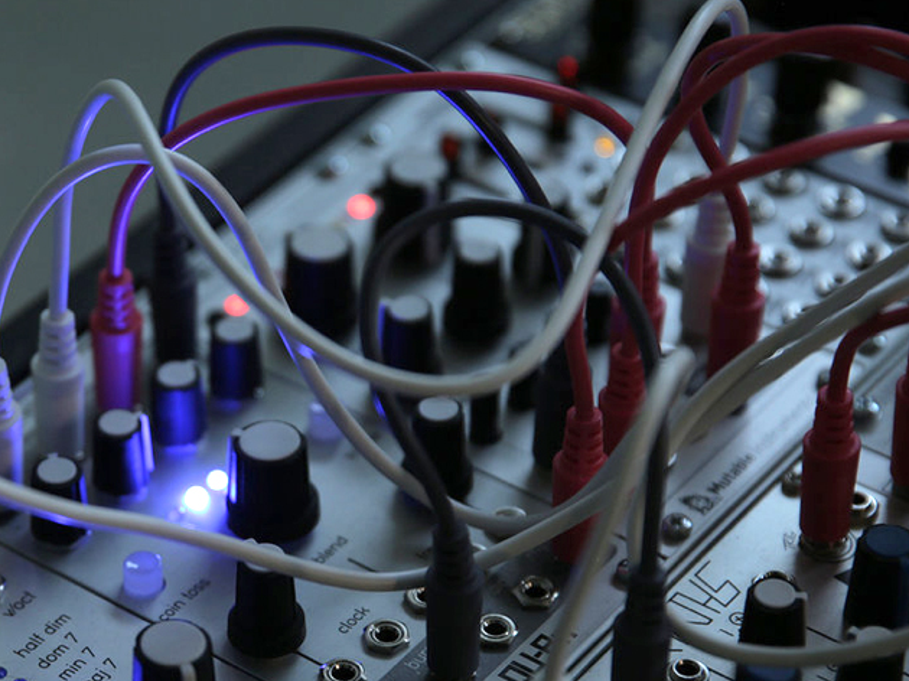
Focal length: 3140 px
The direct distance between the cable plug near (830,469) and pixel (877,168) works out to 4.5 inches.
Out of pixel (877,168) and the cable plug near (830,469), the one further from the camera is pixel (877,168).
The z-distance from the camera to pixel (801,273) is 21.6 inches.
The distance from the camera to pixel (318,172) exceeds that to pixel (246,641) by 4.5 inches.
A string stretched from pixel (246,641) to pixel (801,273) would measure 5.5 inches.
